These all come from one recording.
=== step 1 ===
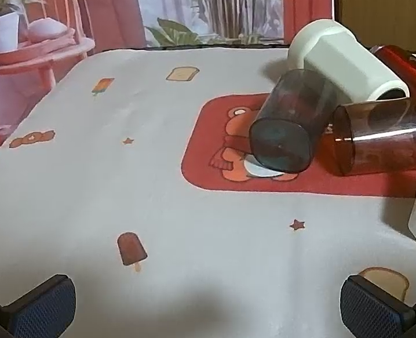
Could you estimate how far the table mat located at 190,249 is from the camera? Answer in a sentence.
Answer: In camera coordinates, the table mat located at 190,249 has a depth of 348 mm.
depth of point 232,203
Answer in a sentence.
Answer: Point 232,203 appears at a camera distance of 385 mm.
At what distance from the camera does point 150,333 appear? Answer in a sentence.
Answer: Point 150,333 lies at roughly 290 mm from the camera.
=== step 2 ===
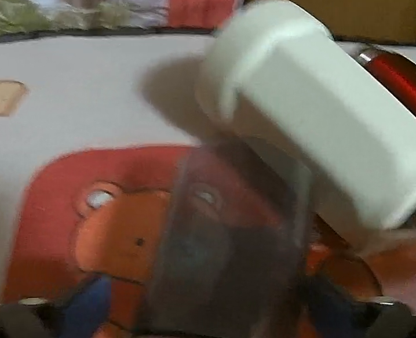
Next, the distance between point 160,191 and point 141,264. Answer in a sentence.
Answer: Measured in 3D, the distance from point 160,191 to point 141,264 is 49 mm.
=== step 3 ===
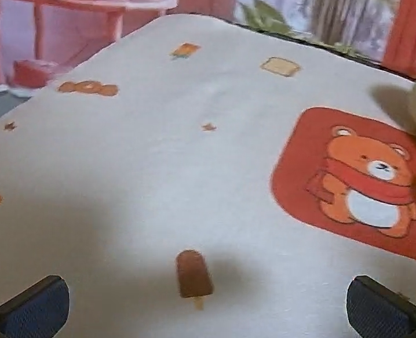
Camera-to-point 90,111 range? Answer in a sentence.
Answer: In this image, the depth of point 90,111 is roughly 389 mm.
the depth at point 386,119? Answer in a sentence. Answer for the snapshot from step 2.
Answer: The depth at point 386,119 is 193 mm.
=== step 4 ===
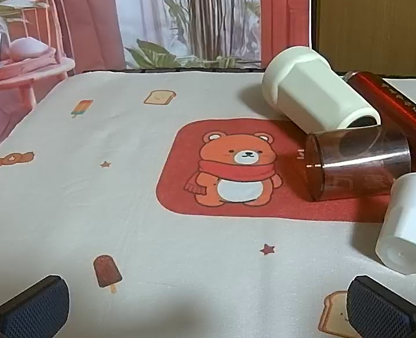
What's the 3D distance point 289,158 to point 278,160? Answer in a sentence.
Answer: In the real scene, point 289,158 and point 278,160 are separated by 13 mm, point to point.
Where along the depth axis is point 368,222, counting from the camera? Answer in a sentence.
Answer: Point 368,222 sits 385 mm from the camera.
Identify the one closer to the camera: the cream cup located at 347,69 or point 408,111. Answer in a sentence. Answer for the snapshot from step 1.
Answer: Between the cream cup located at 347,69 and point 408,111, the lens is nearest to point 408,111.
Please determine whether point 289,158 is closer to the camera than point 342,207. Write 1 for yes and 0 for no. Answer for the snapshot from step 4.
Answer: 0
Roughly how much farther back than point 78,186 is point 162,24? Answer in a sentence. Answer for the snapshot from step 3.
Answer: Point 162,24 is farther from the camera than point 78,186 by 261 mm.
